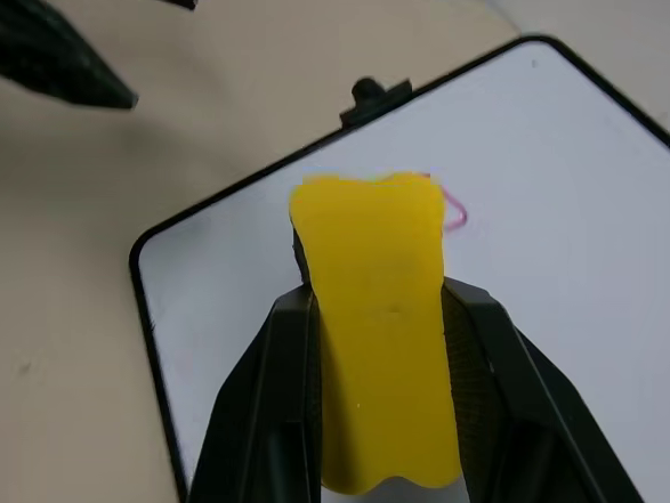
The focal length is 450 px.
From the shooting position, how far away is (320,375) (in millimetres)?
86

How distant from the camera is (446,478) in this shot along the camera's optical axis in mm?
85

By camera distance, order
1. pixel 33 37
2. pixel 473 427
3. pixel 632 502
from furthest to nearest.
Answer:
pixel 33 37 → pixel 473 427 → pixel 632 502

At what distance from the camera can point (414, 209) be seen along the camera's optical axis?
10.3cm

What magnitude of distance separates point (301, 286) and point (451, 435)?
0.142 feet

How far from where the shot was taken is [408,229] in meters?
0.10

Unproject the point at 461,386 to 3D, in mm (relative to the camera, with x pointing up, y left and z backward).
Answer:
(-25, -23, -82)

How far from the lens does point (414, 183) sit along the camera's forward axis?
0.348 feet

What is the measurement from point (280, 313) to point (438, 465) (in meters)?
0.04

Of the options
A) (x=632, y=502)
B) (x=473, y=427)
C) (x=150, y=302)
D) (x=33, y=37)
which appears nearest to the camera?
(x=632, y=502)

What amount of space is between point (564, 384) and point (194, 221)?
0.17 meters

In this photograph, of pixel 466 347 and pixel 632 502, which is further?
pixel 466 347

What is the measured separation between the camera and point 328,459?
8.7cm

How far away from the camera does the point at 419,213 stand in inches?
4.03

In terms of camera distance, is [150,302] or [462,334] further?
[150,302]

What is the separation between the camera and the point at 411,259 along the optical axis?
0.323 ft

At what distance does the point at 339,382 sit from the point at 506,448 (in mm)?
35

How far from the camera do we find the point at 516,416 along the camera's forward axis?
61mm

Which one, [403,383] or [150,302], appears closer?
[403,383]

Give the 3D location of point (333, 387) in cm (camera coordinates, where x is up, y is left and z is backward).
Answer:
(-2.7, 0.0, -8.9)

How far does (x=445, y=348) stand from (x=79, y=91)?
12.9cm

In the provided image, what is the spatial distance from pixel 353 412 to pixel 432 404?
0.01 meters

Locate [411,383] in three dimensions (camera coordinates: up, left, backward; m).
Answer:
(-0.026, -0.015, -0.089)
